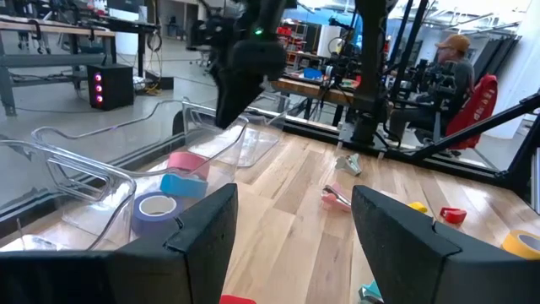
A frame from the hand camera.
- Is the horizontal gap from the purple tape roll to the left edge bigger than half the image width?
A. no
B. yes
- A.
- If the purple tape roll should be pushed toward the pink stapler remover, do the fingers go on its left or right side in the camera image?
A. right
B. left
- B.
